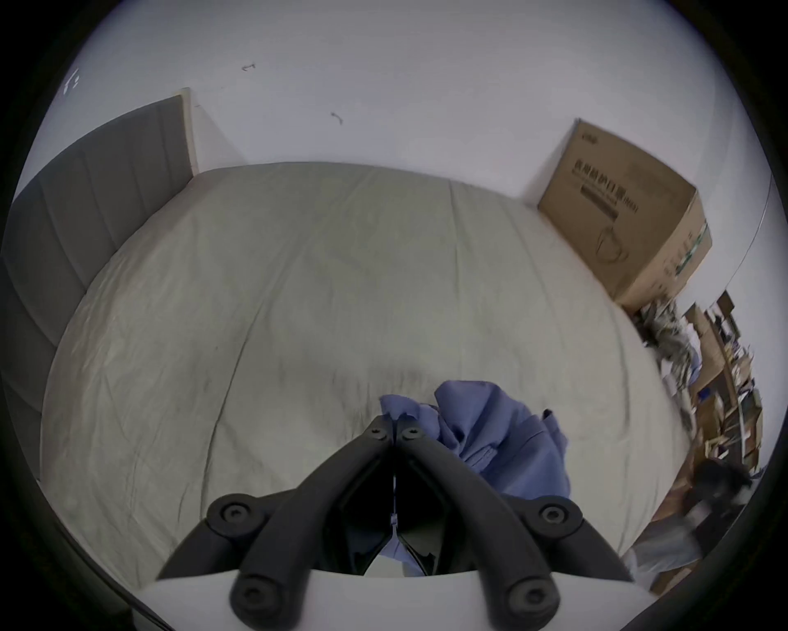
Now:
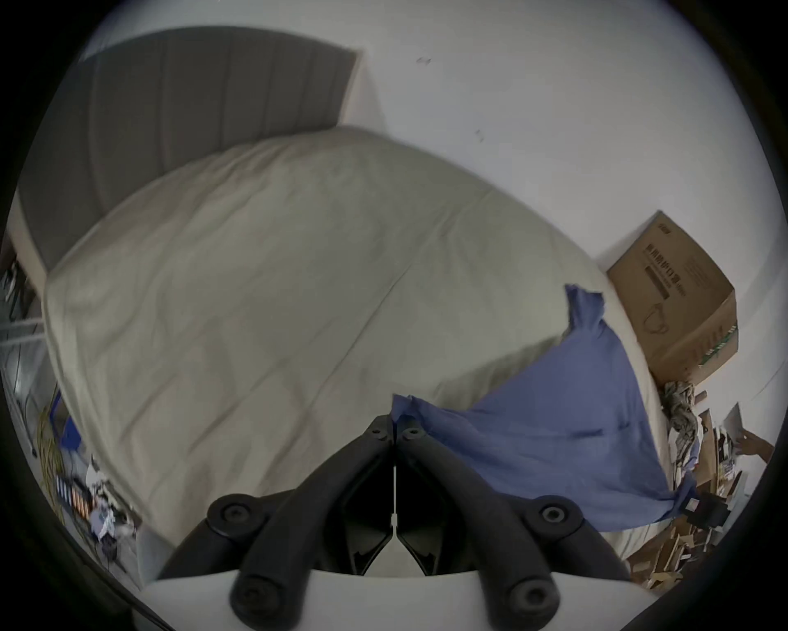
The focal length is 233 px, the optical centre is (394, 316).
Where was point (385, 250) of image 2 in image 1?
[199, 390]
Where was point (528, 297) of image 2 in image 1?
[398, 347]
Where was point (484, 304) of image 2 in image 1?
[319, 409]
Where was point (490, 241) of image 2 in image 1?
[341, 276]
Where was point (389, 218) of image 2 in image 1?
[204, 328]
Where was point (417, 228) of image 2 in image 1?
[234, 324]
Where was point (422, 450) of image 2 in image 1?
on the gripper
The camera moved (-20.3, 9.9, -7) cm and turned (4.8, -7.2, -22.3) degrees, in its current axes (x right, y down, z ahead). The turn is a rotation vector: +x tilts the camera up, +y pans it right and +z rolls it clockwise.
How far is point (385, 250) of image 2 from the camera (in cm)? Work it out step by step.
In image 1: (199, 390)
Lens distortion: too large to triangulate
Depth ≈ 28.9 cm
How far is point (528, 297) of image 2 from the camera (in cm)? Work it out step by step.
In image 1: (398, 347)
Lens distortion: too large to triangulate
Depth ≈ 34.7 cm
